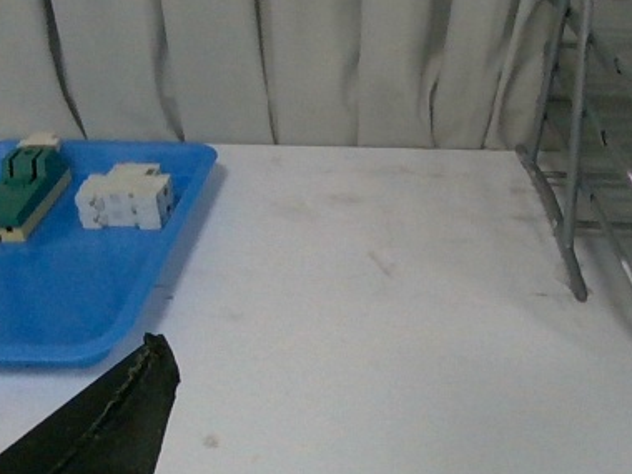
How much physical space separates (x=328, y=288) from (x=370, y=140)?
25.0cm

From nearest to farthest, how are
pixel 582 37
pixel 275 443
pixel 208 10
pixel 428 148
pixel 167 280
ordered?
pixel 275 443
pixel 582 37
pixel 167 280
pixel 208 10
pixel 428 148

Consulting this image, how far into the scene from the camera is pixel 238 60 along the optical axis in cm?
69.2

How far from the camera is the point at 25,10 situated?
2.226 ft

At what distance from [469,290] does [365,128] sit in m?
0.264

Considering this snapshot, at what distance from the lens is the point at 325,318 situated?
0.516 meters

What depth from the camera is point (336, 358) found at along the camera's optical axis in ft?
1.571

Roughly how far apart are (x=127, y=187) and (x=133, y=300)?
15.0 cm

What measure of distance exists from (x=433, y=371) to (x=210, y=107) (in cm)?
40.7

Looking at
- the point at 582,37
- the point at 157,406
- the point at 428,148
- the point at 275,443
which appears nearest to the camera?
the point at 157,406

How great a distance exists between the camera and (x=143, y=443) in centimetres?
9.3

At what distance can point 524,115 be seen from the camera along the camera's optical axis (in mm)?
710

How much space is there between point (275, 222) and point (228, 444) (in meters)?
0.257

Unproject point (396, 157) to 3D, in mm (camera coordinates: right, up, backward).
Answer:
(91, 90, -738)

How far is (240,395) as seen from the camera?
454mm

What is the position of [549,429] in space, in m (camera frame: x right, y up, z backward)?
(0.149, -0.123, -0.415)

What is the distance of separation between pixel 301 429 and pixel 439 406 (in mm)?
91

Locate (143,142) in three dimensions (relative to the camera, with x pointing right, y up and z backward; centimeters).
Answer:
(-19.2, 10.7, -76.2)

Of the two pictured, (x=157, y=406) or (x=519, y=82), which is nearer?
(x=157, y=406)

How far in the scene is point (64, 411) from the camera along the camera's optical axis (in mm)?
84

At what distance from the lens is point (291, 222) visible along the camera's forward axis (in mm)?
632

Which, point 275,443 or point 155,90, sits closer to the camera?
point 275,443

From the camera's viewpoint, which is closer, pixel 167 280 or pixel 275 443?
pixel 275 443
